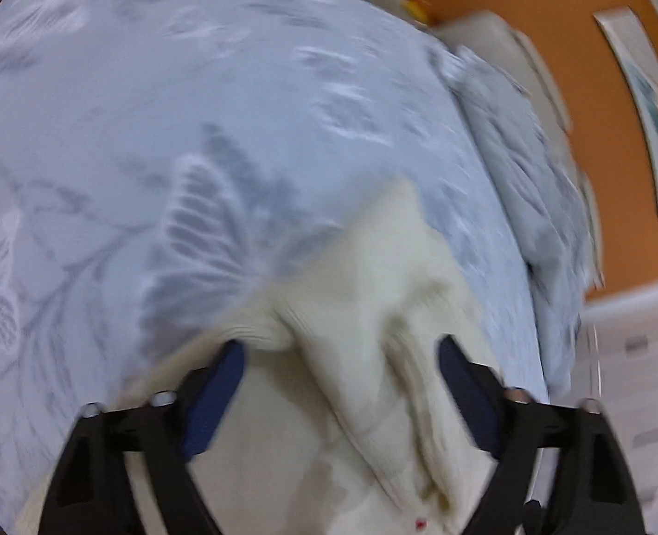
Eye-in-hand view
The picture puts point [491, 231] at a depth of 525 mm.
When point [170, 113] and point [361, 252] are compared by camera distance, the farther is point [361, 252].
Depth-wise, point [161, 61] exceeds point [108, 264] by 25 mm.
Looking through the camera, point [237, 349] is about 99 mm away.
The estimated depth of point [261, 26] from the camera is 182 mm.
Point [170, 113] lies at a distance from point [108, 264] of about 86 mm.
